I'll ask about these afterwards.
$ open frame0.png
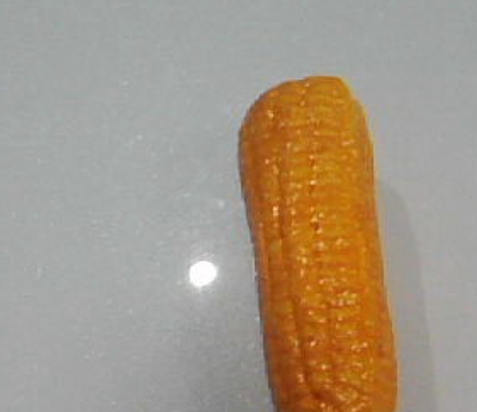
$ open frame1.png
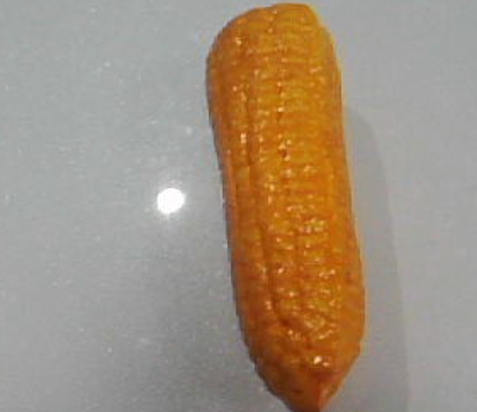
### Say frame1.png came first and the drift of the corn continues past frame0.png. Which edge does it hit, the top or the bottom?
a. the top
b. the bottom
b. the bottom

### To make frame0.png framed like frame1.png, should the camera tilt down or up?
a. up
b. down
b. down

